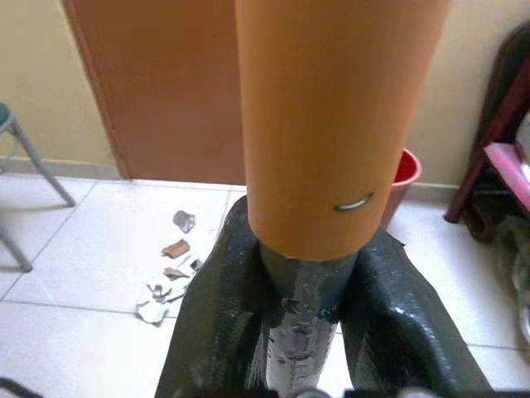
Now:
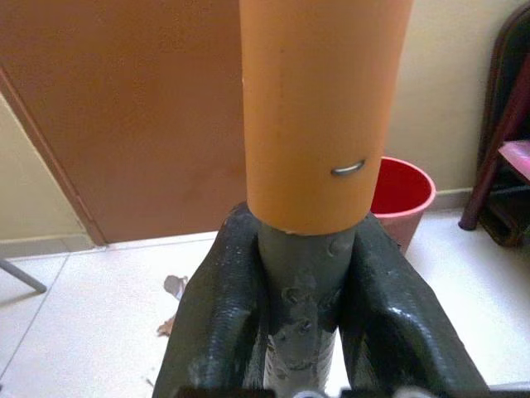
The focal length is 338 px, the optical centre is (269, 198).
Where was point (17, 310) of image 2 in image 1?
[50, 216]
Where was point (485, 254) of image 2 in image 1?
[459, 243]
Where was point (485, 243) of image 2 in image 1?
[463, 235]
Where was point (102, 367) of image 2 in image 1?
[112, 270]
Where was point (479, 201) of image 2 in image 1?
[463, 197]
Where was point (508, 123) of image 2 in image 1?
[499, 124]
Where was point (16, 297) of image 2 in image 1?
[52, 206]
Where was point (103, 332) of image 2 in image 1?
[117, 244]
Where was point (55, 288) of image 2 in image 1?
[82, 205]
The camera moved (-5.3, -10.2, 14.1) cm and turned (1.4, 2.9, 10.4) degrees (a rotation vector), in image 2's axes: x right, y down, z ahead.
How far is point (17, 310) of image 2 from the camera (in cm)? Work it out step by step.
Same point in image 1: (50, 216)
Lens distortion: small
Without the rotation = (50, 216) rotated by (-1.4, -2.9, -10.4) degrees = (32, 267)
Disparity in y = 267 − 310 = -43 px
Pixels from centre = 267 − 198 = 69 px
Depth = (focal length × move down − pixels from centre × move ahead) ÷ disparity = (338 × (-10.2) − 69 × 14.1) ÷ (-43) = (-3447.6 − 972.9) ÷ (-43) = -4420.5 ÷ (-43) = 102.8 cm
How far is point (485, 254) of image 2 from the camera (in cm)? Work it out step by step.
Same point in image 1: (459, 243)
Lens distortion: small
Without the rotation = (459, 243) rotated by (-1.4, -2.9, -10.4) degrees = (443, 217)
Disparity in x = 443 − 485 = -42 px
Pixels from centre = 443 − 269 = 174 px
Depth = (focal length × move right − pixels from centre × move ahead) ÷ disparity = (338 × (-5.3) − 174 × 14.1) ÷ (-42) = (-1791.4 − 2453.4) ÷ (-42) = -4244.8 ÷ (-42) = 101.1 cm
